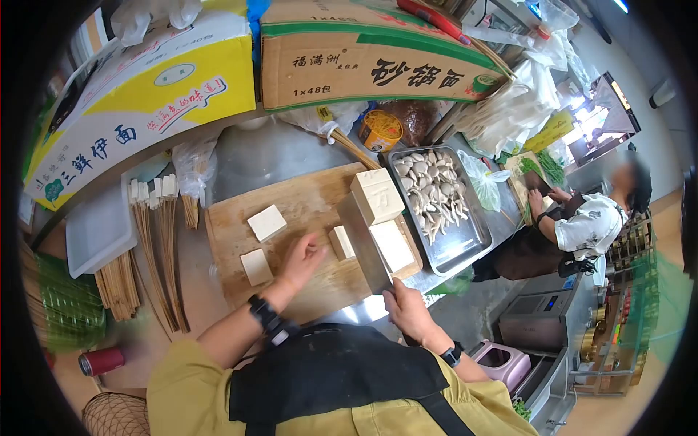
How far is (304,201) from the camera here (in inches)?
20.59

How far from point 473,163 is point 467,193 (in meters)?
0.12

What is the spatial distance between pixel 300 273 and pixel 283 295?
0.05 metres

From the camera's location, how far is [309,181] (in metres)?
0.54

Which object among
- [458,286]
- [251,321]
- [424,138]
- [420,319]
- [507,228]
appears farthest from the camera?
[458,286]

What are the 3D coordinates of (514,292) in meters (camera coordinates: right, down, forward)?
(1.671, 0.738, 1.882)

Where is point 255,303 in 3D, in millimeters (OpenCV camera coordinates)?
(-157, 123, 303)

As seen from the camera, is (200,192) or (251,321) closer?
(251,321)

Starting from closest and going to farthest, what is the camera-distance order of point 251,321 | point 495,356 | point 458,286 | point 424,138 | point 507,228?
point 251,321 → point 424,138 → point 507,228 → point 458,286 → point 495,356

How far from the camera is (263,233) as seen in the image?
431 millimetres

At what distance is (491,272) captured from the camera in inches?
45.51

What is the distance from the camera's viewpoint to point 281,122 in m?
0.60

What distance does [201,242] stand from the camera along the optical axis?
1.506ft

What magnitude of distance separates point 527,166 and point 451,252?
81.2 cm

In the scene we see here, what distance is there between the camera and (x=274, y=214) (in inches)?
17.44

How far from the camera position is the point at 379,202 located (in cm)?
50.5

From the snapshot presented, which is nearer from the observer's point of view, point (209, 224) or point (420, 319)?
point (420, 319)

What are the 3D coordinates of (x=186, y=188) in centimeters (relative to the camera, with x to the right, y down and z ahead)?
(-40.8, -8.2, 41.3)

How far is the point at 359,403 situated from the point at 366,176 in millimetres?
448

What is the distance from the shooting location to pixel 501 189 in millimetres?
832

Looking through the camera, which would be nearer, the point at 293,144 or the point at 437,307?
the point at 293,144

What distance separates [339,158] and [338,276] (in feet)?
1.10

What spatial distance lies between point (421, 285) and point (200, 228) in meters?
0.61
